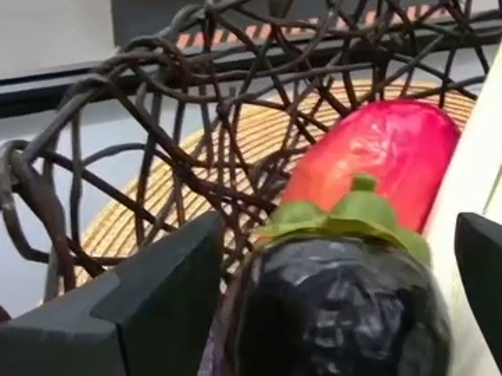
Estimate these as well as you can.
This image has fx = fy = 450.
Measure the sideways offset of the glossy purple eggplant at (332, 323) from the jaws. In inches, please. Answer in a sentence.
The off-center distance of the glossy purple eggplant at (332, 323) from the gripper centerline is 0.1 in left.

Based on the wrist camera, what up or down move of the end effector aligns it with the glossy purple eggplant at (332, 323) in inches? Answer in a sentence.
In the gripper's frame, the glossy purple eggplant at (332, 323) sits relative to its pointing line, up or down, at 0.6 in down.

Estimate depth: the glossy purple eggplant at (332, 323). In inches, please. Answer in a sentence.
The scene depth at the glossy purple eggplant at (332, 323) is 4.0 in.

